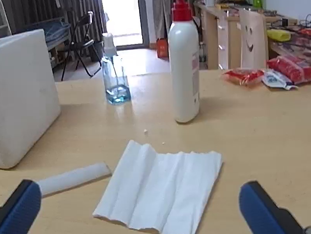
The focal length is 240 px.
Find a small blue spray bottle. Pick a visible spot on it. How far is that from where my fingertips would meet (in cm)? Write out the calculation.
Where the fingertips would meet: pixel (141, 179), depth ≈ 12.9 cm
Small blue spray bottle: pixel (115, 77), depth ≈ 42.2 cm
Ahead = object depth − fingertip depth = 42.2 − 12.9 = 29.3 cm
Right of the fingertips ≈ -4.4 cm
Down from the fingertips ≈ -9.9 cm
Straight-line distance = √(ahead² + right² + down²) = √(29.3² + (-4.4)² + (-9.9)²) = 31.2 cm
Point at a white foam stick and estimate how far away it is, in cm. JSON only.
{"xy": [74, 178], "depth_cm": 26.3}
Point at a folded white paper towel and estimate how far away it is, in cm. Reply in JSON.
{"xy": [162, 193], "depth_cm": 23.2}
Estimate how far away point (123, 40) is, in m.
3.780
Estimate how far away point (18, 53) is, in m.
0.301
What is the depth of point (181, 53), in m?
0.310
